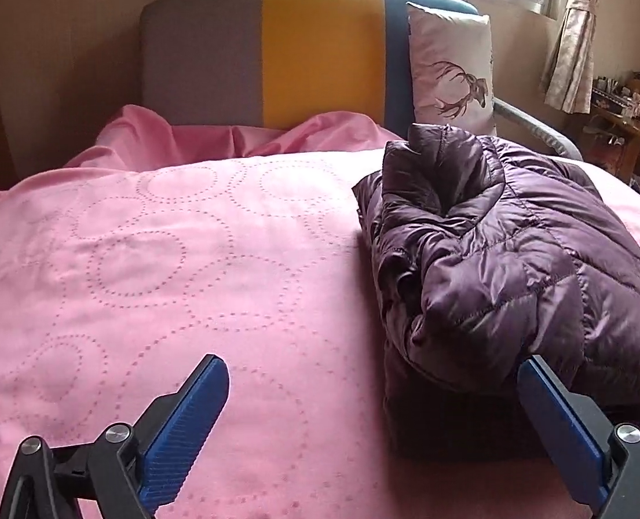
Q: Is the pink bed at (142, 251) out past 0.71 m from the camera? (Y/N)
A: N
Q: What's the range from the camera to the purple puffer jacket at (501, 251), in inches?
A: 6.1 in
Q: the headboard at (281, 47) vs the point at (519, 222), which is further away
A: the headboard at (281, 47)
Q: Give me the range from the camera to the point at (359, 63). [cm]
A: 98.6 cm
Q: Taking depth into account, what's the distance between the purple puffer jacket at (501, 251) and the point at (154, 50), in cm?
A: 110.2 cm
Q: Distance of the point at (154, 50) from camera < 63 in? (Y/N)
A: Y
